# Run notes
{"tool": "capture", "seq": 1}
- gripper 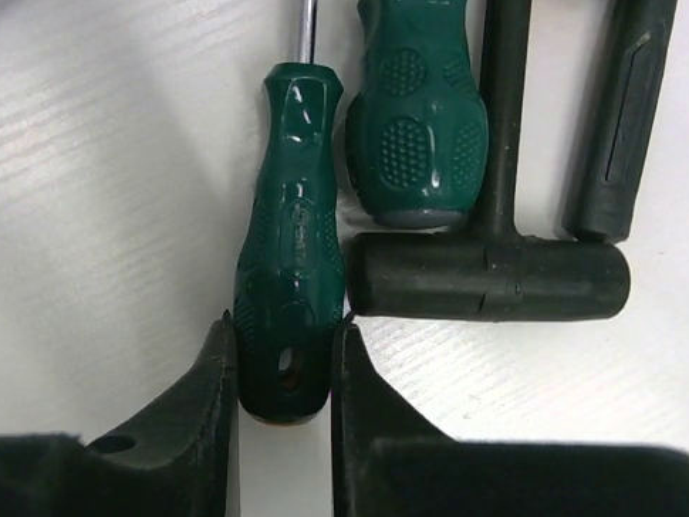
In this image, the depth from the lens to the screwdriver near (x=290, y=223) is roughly 12.7 cm.
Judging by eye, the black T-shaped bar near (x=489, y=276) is 14.0 cm from the camera.
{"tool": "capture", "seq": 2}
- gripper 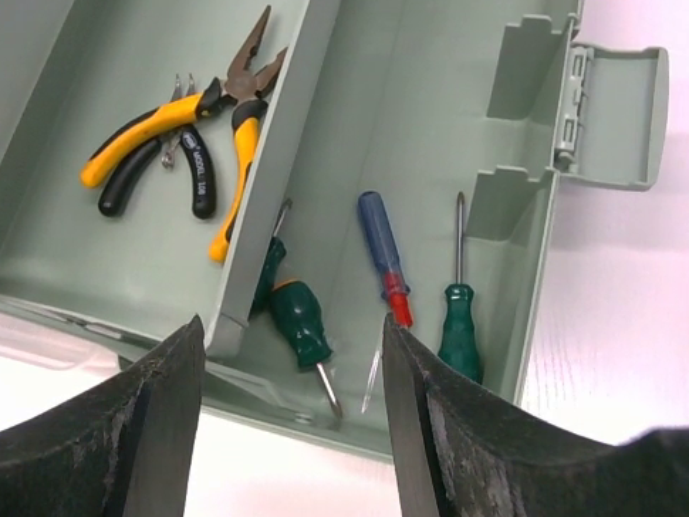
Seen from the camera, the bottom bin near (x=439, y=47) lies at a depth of 46.0 cm.
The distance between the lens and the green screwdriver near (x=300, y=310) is 37.4 cm.
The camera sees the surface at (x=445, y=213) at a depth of 41.3 cm.
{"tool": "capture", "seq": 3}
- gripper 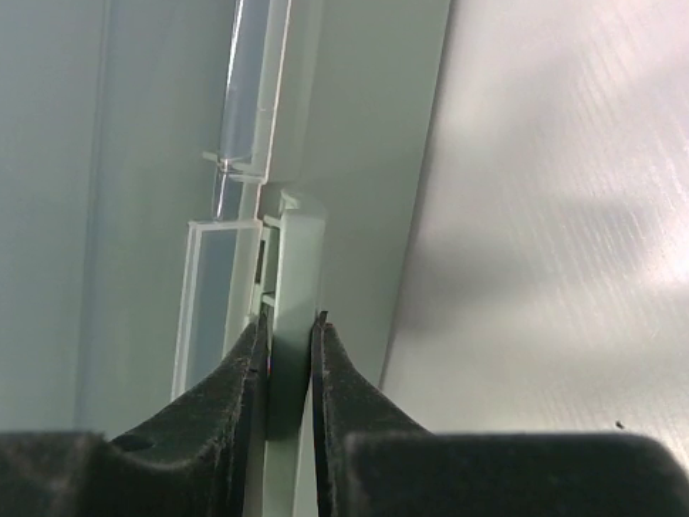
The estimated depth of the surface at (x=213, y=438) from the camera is 7.4 cm.
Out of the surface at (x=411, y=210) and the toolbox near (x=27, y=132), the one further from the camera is the surface at (x=411, y=210).
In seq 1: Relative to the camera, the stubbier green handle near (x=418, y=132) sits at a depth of 12.4 cm.
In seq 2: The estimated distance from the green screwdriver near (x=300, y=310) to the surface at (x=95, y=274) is 13.3 cm.
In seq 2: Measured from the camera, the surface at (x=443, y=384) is 10.0 cm away.
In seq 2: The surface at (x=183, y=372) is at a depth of 12.2 cm.
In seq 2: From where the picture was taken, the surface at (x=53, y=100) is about 32.0 cm away.
